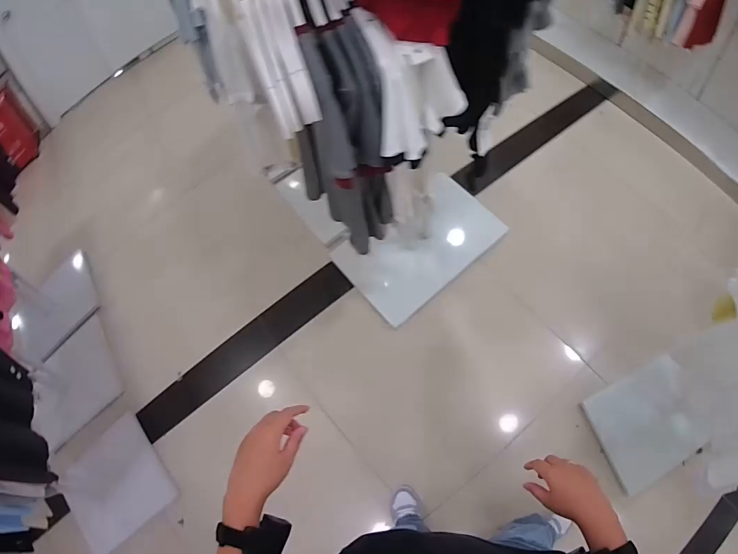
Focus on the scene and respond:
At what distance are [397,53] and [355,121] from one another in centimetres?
13.3

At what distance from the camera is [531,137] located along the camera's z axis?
196.8cm

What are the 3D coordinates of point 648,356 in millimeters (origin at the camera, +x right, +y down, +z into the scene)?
(997, 310, 1323)

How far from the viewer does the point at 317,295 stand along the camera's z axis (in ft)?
5.450

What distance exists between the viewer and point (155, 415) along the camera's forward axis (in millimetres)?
1553

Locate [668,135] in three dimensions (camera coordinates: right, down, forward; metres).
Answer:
(1.619, -0.771, 1.872)

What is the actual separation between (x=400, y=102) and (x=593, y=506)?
666mm

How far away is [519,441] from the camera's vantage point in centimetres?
130.7

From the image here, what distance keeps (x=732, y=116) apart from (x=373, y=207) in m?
2.052

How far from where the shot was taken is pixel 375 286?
63.32 inches

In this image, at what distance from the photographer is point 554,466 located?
48.9 cm

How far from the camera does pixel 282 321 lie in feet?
5.380

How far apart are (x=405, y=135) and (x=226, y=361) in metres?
1.184

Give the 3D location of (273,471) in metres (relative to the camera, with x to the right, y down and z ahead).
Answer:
(-0.110, 0.209, 0.430)

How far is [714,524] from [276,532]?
1.599 m

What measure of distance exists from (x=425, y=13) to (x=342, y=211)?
0.493 meters

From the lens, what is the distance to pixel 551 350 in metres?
1.417

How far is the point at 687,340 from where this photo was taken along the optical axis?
0.762m
